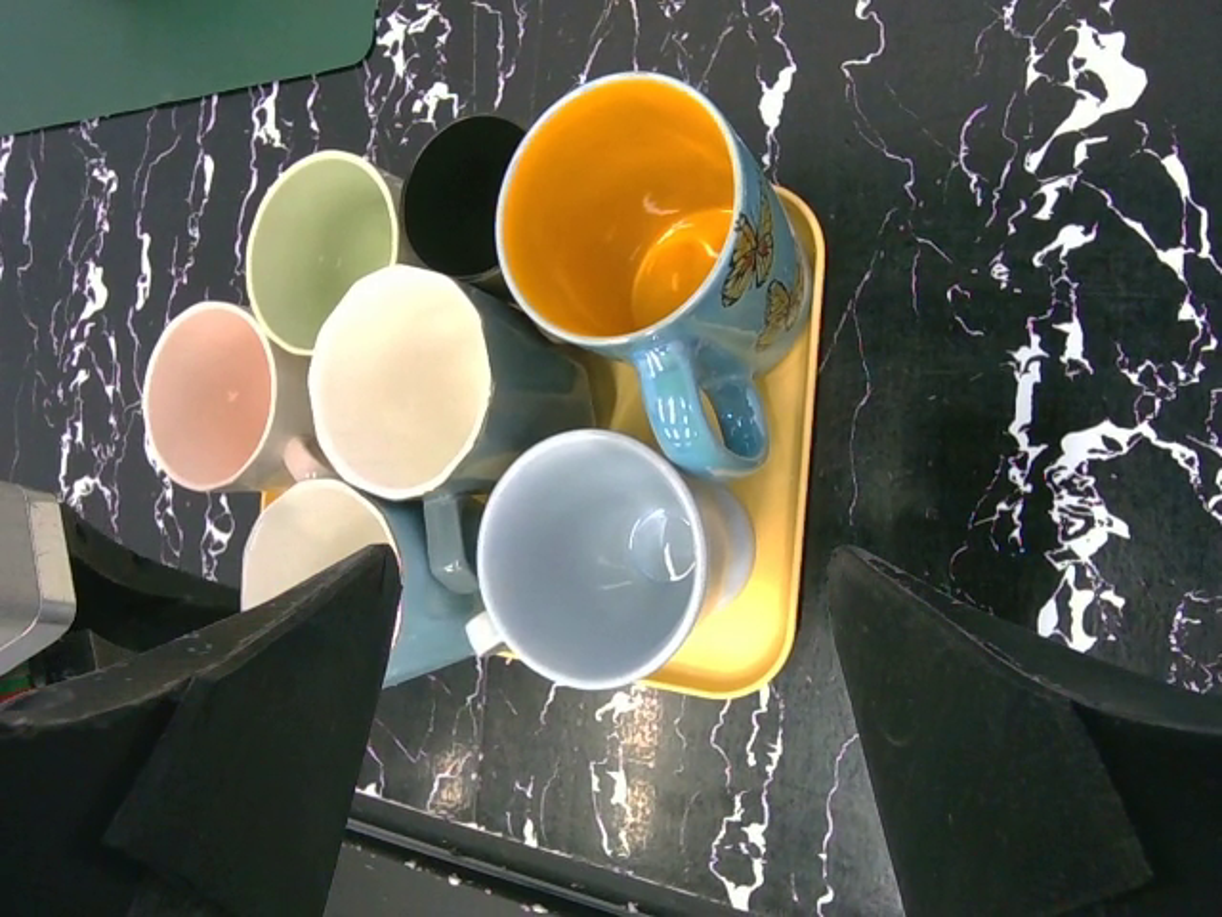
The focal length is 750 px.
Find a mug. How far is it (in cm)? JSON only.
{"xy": [646, 247], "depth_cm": 33.2}
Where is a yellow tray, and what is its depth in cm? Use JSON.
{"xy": [739, 644], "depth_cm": 32.2}
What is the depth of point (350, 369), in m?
0.28
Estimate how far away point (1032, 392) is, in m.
0.28
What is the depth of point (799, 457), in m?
0.32
